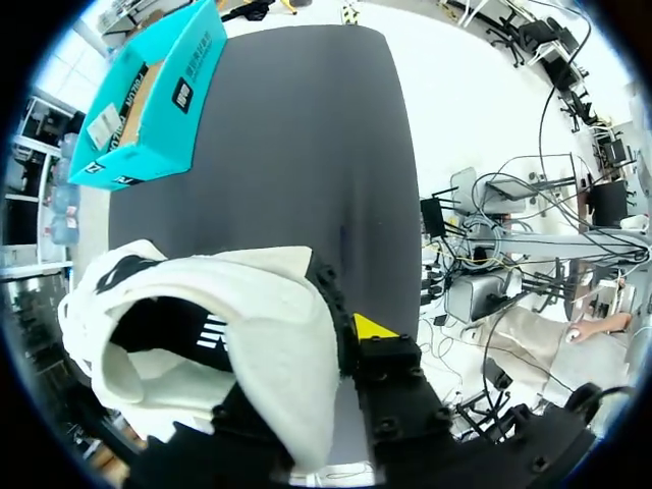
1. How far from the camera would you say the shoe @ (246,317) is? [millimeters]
The depth is 71 mm.
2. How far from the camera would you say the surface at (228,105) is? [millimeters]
The depth is 325 mm.
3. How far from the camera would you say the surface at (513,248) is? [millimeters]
The depth is 718 mm.
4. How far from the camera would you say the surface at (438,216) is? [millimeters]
The depth is 1004 mm.
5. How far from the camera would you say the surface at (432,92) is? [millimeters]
The depth is 1137 mm.
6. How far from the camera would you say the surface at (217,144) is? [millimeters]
The depth is 325 mm.
